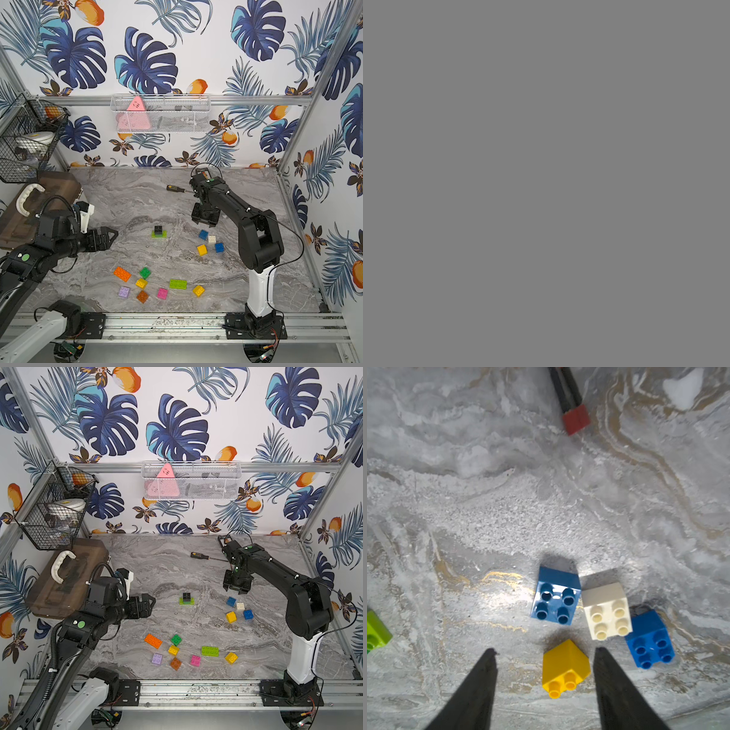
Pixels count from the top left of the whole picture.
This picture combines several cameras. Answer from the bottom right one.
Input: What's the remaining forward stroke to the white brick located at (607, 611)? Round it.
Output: About 5 cm
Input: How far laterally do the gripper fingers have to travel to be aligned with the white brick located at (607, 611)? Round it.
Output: 4 cm to the right
